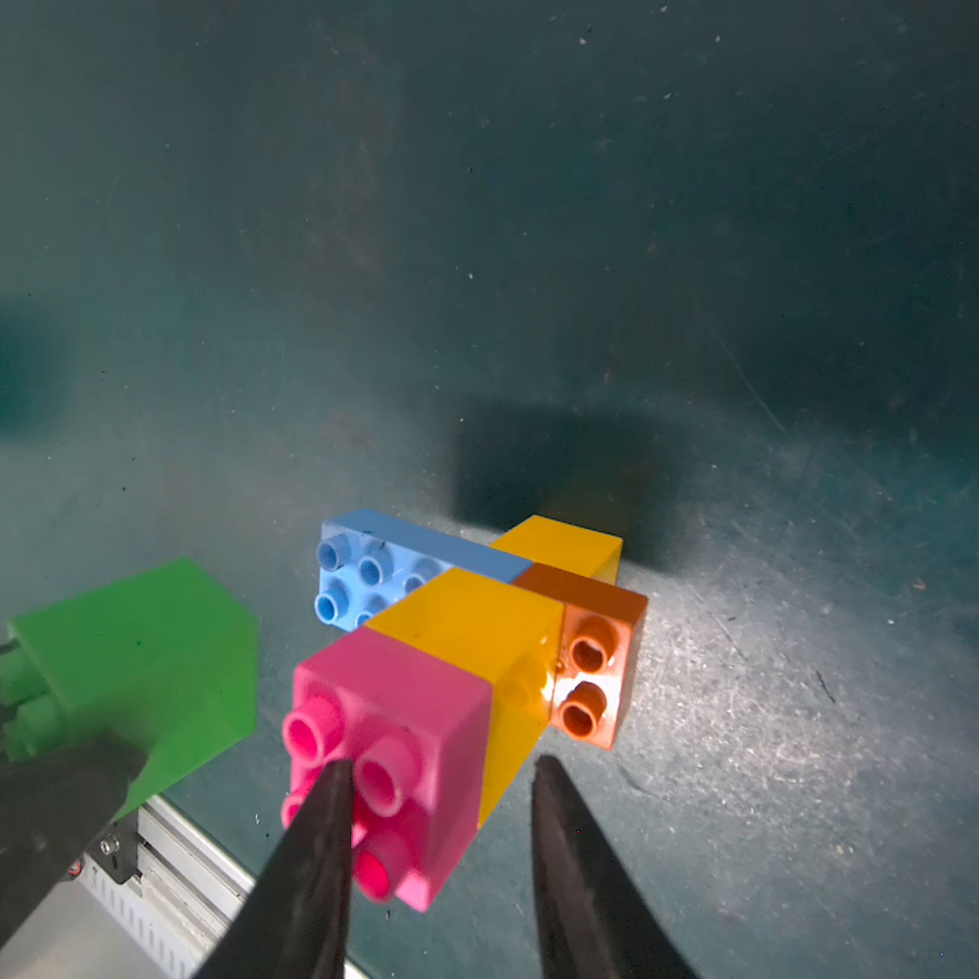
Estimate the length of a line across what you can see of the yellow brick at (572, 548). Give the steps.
Physical size ≈ 3.3 cm
Opposite edges: (510, 530), (619, 562)
Apparent size = √((619 - 510)² + (562 - 530)²) = 114 px
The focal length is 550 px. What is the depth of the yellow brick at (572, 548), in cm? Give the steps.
Depth = focal length · physical size / apparent size = 550 · 3.3 / 114 = 15.9 cm
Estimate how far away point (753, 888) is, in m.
0.18
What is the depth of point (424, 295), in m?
0.20
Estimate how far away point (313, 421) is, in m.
0.24
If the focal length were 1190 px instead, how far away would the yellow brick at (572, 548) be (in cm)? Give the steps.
Depth = focal length · physical size / apparent size = 1190 · 3.3 / 114 = 34.4 cm
